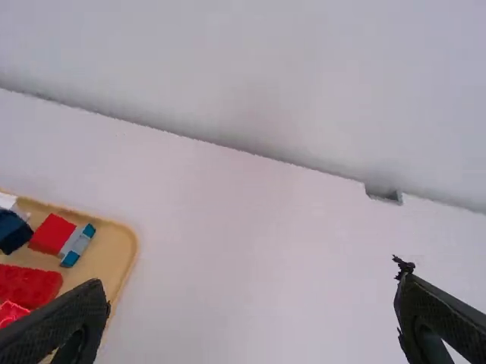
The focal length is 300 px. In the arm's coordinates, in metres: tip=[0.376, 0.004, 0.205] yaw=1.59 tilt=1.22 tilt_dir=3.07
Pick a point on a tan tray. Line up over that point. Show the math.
Tan tray: pixel (114, 246)
Going straight down, the gripper lands: below the image
Error right in the image ≈ -0.106 m
Error up in the image ≈ 0.138 m
Image right, in the arm's axes = (cos(yaw), sin(yaw)) = (cos(1.59), sin(1.59)) = (-0.019, 1.000)
Image up, in the arm's axes = (-sin(yaw), cos(yaw)) = (-1.000, -0.019)
Move = error right × image right + error up × image up = -0.106 × (-0.019, 1.000) + 0.138 × (-1.000, -0.019) = (-0.136, -0.109) m
Target = tip + move = (0.376, 0.004) + (-0.136, -0.109) = (0.240, -0.105) m
Length of the move = √((-0.136)² + (-0.109)²) = 0.174 m
Lined up already (within 0.02 m)? 0.174 ≥ 0.02, so no
